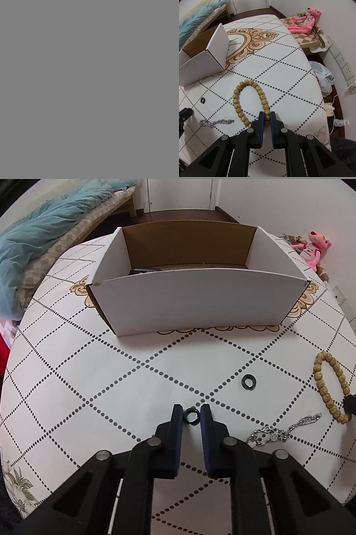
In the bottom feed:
[request] Can you see whether the point at (123, 457) or the point at (282, 339) is farther from the camera?
A: the point at (123, 457)
B: the point at (282, 339)
[reply] B
[request] Which is farther from the spot the photo was taken from, the point at (122, 241) or the point at (139, 313)?
A: the point at (122, 241)
B: the point at (139, 313)
[reply] A
[request] For this image, is the open white cardboard box at (189, 302) less than 20 centimeters away from the camera?
A: No
B: Yes
[reply] B
[request] The table at (106, 370) — depth?
A: 7 centimeters
B: 15 centimeters
[reply] B
[request] What's the camera's distance to the point at (274, 405)?
A: 5 centimeters
B: 13 centimeters
C: 21 centimeters
D: 8 centimeters
[reply] B
